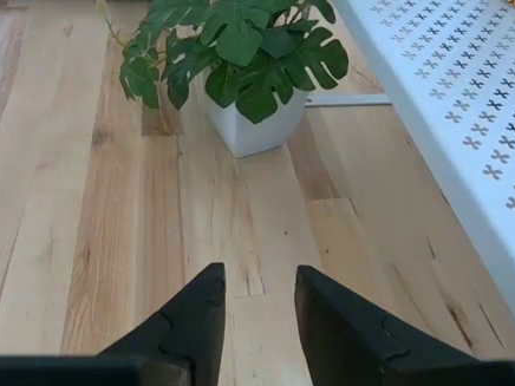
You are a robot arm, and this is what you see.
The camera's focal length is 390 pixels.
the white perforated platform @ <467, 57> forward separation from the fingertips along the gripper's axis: 11.3 cm
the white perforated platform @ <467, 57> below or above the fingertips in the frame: Above
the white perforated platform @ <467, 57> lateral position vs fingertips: Right 11.1 cm
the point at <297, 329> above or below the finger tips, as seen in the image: Below
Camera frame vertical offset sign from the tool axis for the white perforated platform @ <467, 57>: Up
